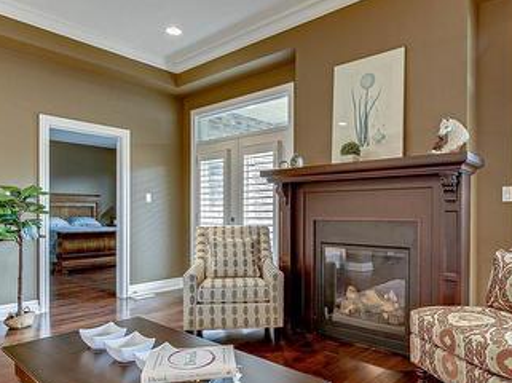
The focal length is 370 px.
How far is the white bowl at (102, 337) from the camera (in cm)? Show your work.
Endpoints: (82, 341), (127, 330)
Actual size ~ 19.9 cm
Size in pixels = sqrt((127 - 82)**2 + (341 - 330)**2) = 46 px
Distance from the camera = focal length * actual size / size in pixels = 370 * 19.9 / 46 = 160.1 cm
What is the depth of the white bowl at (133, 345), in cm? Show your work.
Endpoints: (108, 354), (155, 338)
Actual size ~ 19.6 cm
Size in pixels = sqrt((155 - 108)**2 + (354 - 338)**2) = 50 px
Distance from the camera = focal length * actual size / size in pixels = 370 * 19.6 / 50 = 145.0 cm
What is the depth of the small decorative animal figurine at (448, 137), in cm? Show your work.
Endpoints: (436, 135), (470, 135)
Actual size ~ 22.8 cm
Size in pixels = 470 - 436 = 34 px
Distance from the camera = focal length * actual size / size in pixels = 370 * 22.8 / 34 = 248.1 cm
